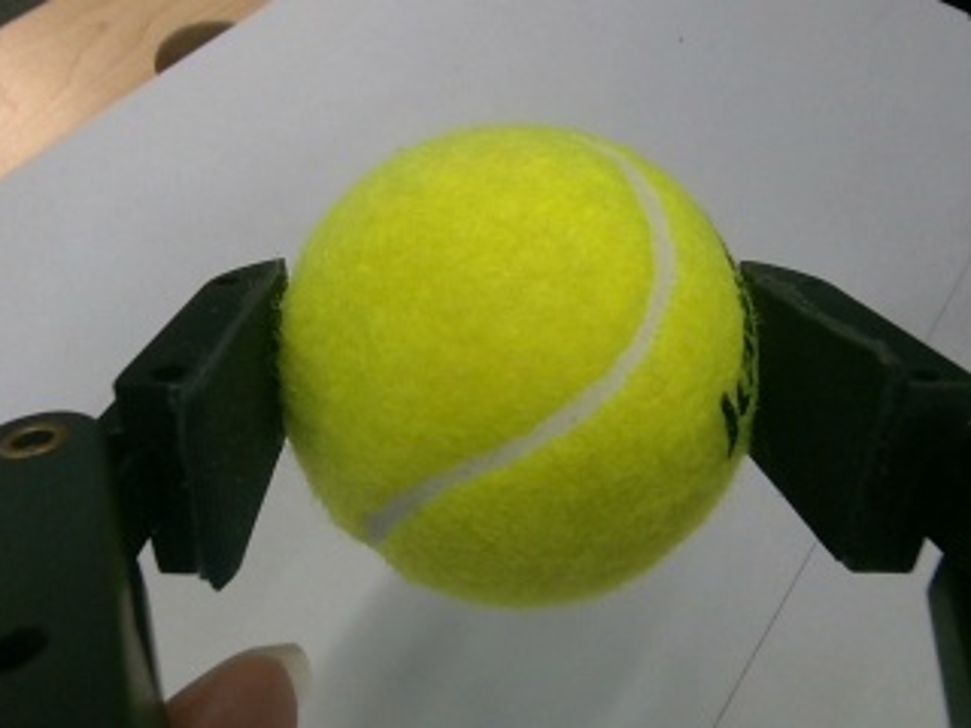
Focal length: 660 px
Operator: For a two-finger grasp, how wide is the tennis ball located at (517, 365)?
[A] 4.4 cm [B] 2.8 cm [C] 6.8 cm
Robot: C
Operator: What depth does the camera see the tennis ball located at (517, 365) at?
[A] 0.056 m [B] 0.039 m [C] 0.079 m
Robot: C
